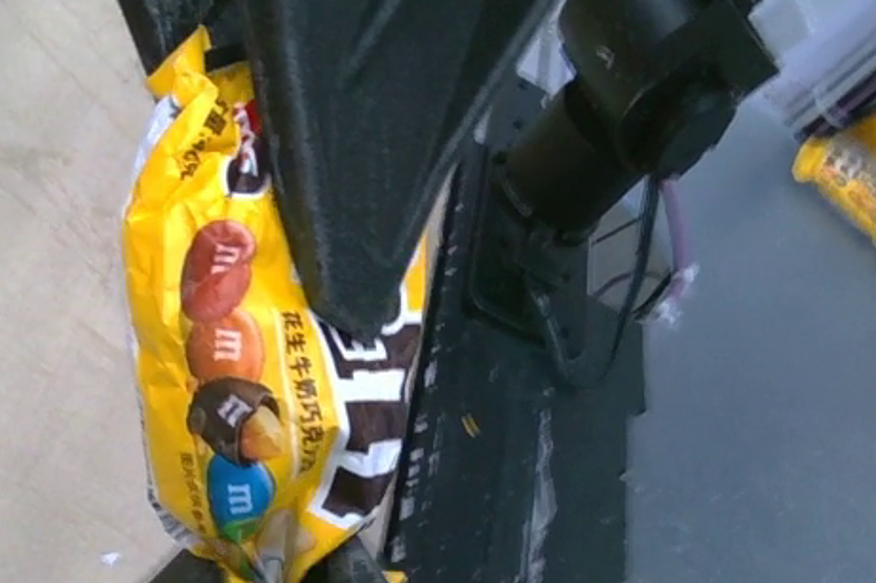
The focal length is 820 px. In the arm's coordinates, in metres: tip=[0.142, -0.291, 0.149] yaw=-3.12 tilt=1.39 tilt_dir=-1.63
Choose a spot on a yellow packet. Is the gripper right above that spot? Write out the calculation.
Yellow packet: at (270, 397)
Going straight down, the gripper lands at: (277, 548)
Offset right in the image ~ -0.016 m
Offset up in the image ~ 0.006 m
Image right, in the arm's axes = (cos(yaw), sin(yaw)) = (cos(-3.12), sin(-3.12)) = (-1.000, -0.022)
Image up, in the arm's axes = (-sin(yaw), cos(yaw)) = (0.022, -1.000)
Move = offset right * image right + offset up * image up = -0.016 * (-1.000, -0.022) + 0.006 * (0.022, -1.000) = (0.016, -0.006) m
Target = tip + move = (0.142, -0.291) + (0.016, -0.006) = (0.158, -0.297) m
Length of the move = sqrt(0.016**2 + (-0.006)**2) = 0.017 m
Lined up (within 0.02 m)? 0.017 < 0.02, so yes
